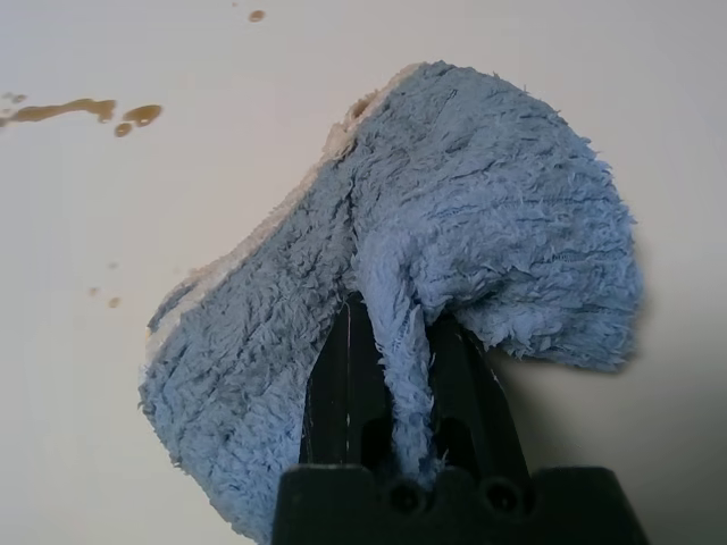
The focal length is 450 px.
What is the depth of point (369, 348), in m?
0.093
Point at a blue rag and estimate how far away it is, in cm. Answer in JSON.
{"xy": [460, 201], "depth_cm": 9.9}
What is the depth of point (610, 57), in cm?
14.9
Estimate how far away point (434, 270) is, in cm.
9.6
